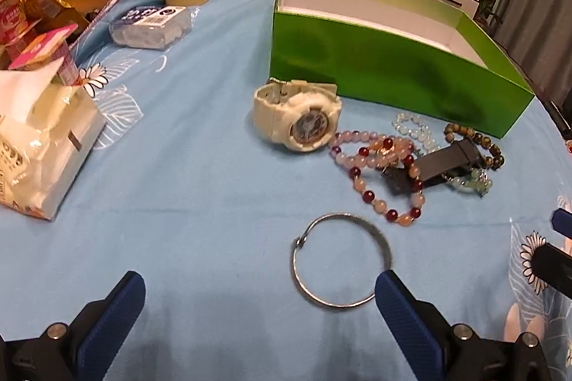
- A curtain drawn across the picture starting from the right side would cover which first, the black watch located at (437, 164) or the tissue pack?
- The black watch
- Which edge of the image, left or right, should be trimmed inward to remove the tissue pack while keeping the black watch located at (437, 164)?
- Left
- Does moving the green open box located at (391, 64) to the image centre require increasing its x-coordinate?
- No
